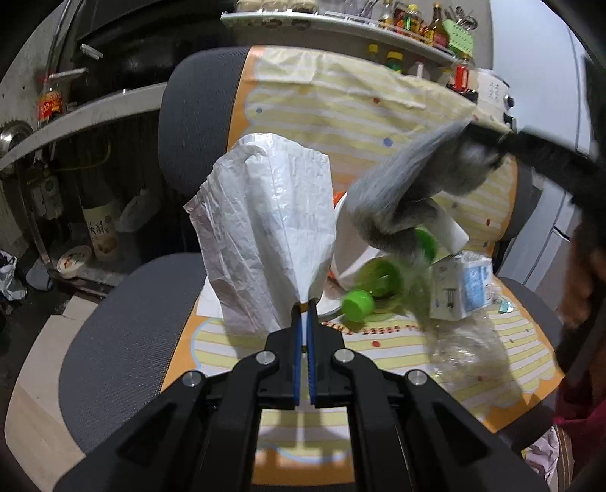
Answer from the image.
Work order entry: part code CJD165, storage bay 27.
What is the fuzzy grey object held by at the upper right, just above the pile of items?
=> A black gripper or grabber tool
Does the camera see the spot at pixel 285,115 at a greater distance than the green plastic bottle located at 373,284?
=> Yes
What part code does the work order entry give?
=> CJD165
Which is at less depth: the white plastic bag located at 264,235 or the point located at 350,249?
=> The white plastic bag
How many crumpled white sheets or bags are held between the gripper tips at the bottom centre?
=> One
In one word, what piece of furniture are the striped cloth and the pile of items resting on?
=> Chair
